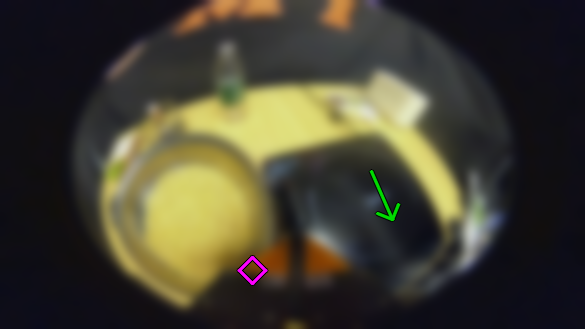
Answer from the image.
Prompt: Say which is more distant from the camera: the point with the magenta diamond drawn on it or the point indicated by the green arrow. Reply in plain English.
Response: It would be the point indicated by the green arrow.

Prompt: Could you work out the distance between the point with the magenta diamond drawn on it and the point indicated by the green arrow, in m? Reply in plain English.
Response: It's about 0.163 metres.

